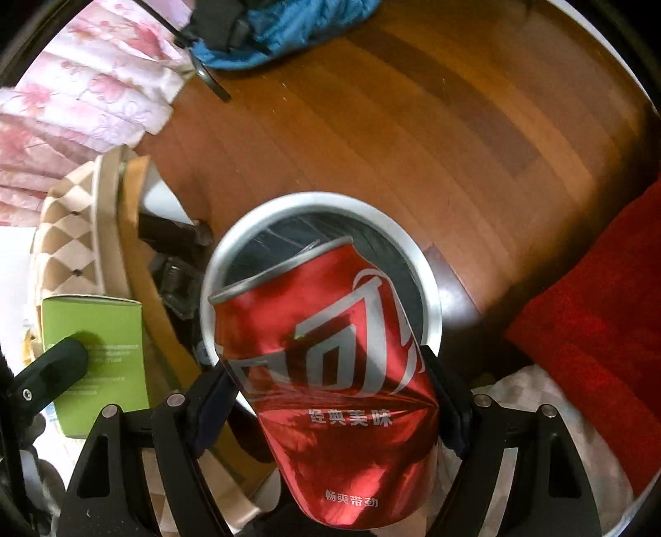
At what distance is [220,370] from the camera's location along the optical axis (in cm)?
8.8

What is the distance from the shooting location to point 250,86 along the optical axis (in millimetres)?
574

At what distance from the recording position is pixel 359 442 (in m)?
0.07

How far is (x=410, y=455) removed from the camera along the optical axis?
6.7 centimetres

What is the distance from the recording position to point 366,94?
0.48 m

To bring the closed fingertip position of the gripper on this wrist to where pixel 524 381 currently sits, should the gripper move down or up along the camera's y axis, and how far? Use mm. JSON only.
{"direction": "down", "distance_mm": 74}

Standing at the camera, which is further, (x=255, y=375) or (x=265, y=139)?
(x=265, y=139)

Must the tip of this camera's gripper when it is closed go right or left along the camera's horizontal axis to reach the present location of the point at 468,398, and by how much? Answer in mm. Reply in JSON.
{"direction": "right", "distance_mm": 49}

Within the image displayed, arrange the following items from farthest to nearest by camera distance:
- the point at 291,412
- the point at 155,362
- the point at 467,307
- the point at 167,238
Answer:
the point at 167,238 → the point at 467,307 → the point at 155,362 → the point at 291,412

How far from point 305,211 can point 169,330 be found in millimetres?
260

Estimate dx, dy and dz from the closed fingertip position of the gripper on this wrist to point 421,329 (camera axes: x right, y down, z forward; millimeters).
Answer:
(79, 6, 79)

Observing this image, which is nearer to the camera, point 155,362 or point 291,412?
point 291,412

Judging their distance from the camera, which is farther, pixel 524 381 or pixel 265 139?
pixel 265 139

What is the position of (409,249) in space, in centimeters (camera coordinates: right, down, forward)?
(6.7, -2.6, 20.5)

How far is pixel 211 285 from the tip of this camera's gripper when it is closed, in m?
0.18

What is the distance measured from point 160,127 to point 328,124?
71.1 centimetres

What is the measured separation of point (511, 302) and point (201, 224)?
2.360 ft

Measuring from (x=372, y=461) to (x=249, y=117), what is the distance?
0.75 meters

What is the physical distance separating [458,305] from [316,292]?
441mm

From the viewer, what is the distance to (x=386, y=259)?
221 mm

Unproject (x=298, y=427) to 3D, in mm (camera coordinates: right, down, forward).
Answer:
(-10, 48, 73)

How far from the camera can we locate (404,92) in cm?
45.4

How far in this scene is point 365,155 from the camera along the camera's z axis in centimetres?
48.6

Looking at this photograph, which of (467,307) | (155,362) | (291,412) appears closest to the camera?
(291,412)

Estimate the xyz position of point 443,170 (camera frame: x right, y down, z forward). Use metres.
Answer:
(0.230, -0.222, 0.441)

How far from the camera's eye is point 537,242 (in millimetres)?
384

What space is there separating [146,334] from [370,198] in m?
0.46
